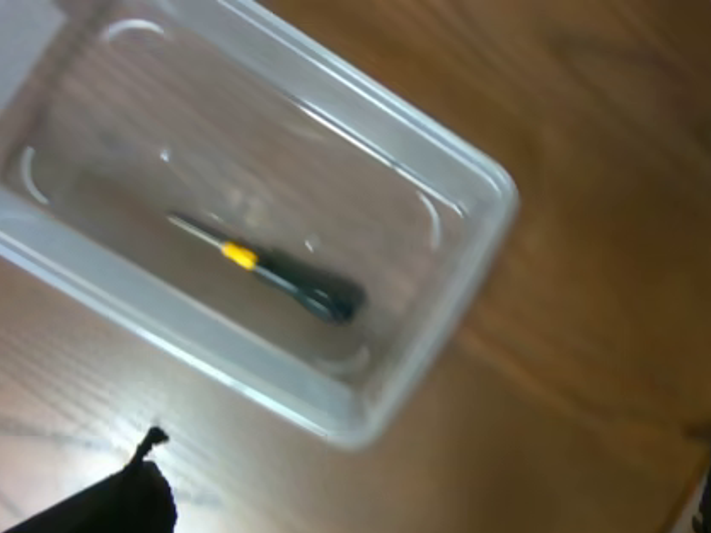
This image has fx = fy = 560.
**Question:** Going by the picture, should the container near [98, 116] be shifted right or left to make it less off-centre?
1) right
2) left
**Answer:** 1

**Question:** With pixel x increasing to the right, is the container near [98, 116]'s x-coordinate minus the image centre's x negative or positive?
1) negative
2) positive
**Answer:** 1

